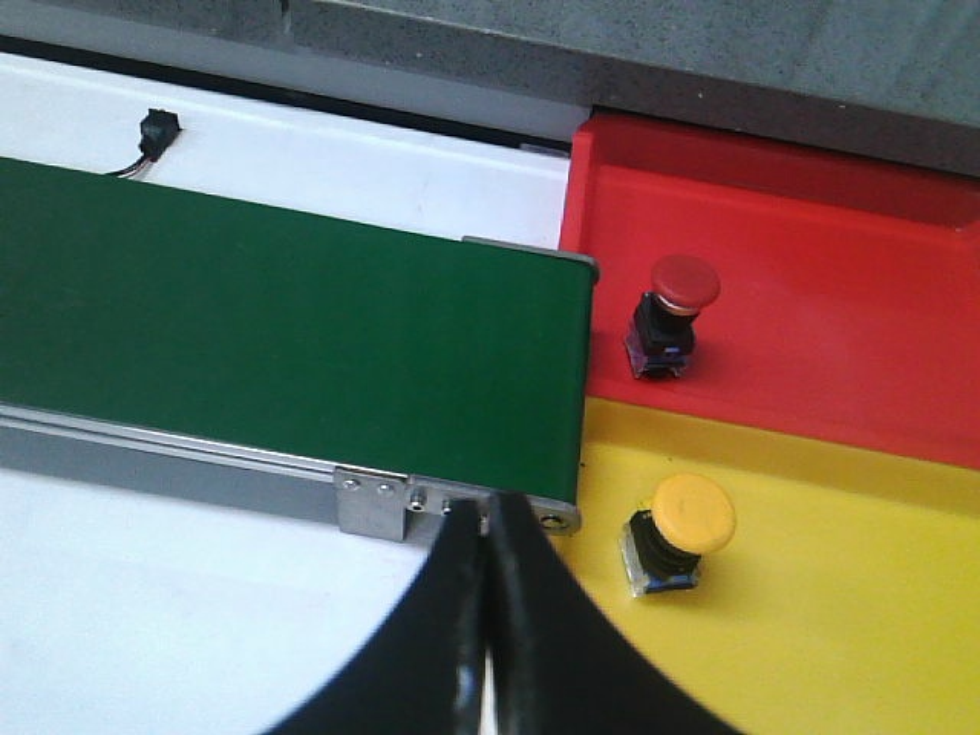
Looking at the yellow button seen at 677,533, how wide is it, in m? 0.038 metres
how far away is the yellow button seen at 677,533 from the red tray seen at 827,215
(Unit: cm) 34.6 centimetres
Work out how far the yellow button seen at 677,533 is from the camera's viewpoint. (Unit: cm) 32.9 centimetres
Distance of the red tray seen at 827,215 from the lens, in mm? 568 millimetres
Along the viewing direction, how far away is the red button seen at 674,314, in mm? 416 millimetres
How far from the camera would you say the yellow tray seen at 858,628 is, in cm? 38.6 centimetres
